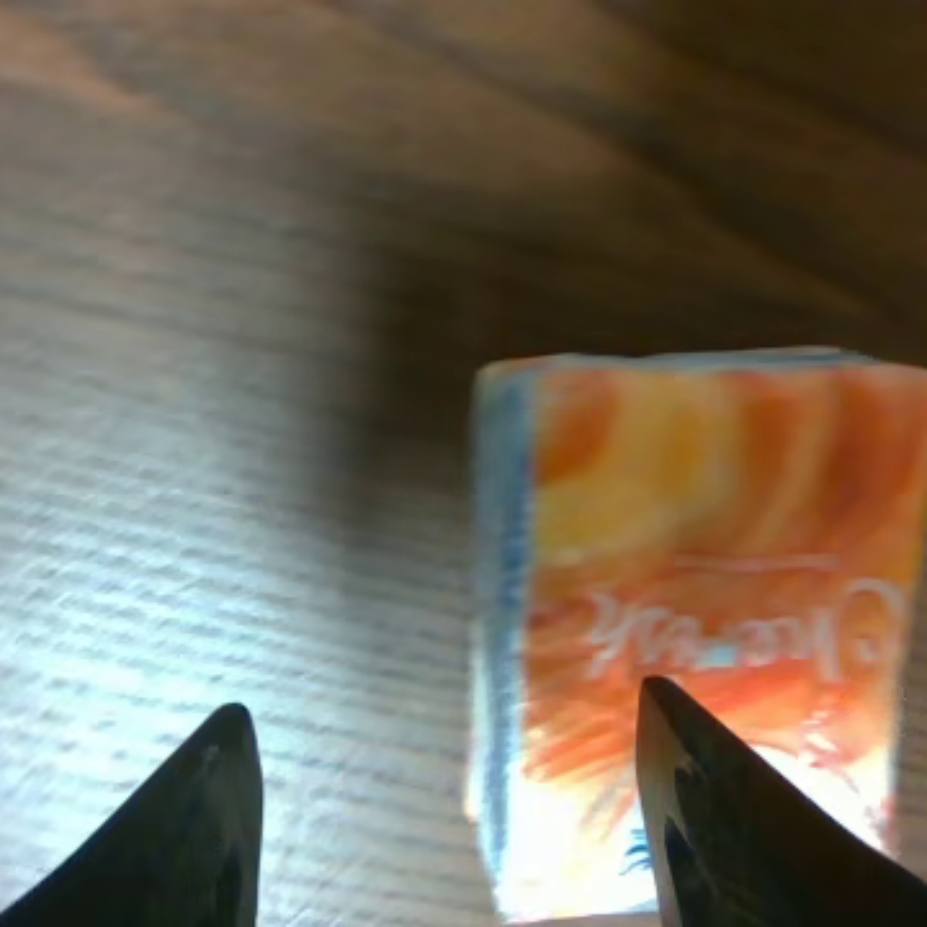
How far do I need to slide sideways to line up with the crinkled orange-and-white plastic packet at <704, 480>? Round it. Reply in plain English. Laterally, the crinkled orange-and-white plastic packet at <704, 480> lies away from the gripper tips by 4 centimeters right.
